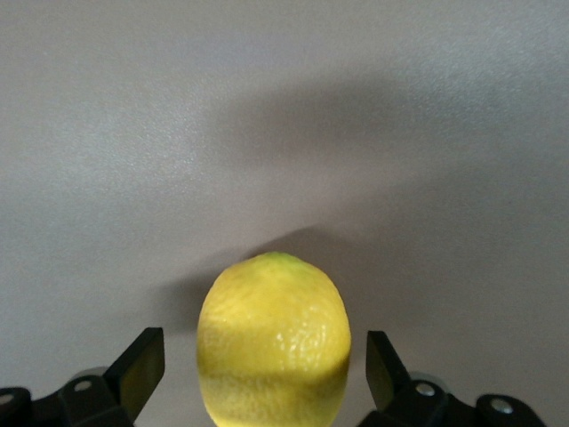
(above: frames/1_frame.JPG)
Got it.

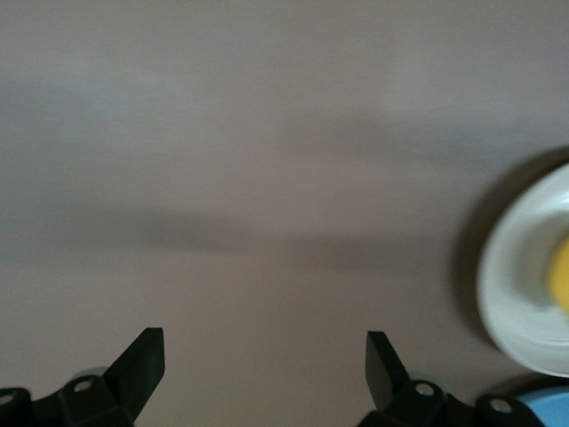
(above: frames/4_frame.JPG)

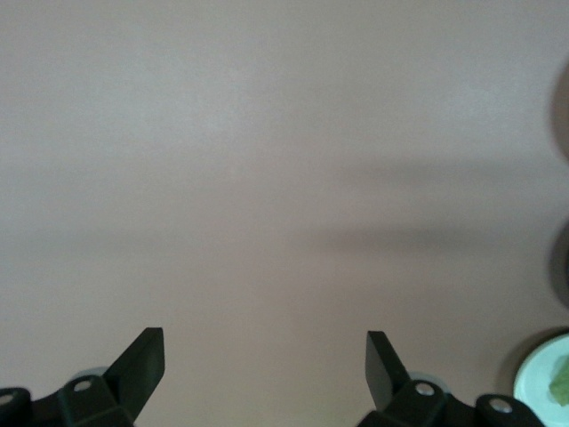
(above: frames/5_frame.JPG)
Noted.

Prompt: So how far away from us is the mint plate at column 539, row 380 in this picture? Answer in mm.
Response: 516

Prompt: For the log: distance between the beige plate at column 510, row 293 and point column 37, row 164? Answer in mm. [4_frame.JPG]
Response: 398

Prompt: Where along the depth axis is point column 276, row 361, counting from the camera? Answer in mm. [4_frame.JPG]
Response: 318

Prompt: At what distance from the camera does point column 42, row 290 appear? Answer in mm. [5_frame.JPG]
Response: 527

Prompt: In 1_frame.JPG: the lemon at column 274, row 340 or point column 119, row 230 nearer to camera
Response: lemon at column 274, row 340

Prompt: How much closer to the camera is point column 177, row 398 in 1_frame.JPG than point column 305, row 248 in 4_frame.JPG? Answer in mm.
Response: 108

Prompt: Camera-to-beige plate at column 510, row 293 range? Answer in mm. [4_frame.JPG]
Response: 286

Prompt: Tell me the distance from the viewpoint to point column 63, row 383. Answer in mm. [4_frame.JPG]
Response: 324

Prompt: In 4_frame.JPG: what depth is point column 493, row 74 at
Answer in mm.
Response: 253

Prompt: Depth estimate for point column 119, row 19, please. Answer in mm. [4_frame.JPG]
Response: 243

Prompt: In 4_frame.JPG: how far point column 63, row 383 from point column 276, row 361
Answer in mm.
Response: 204

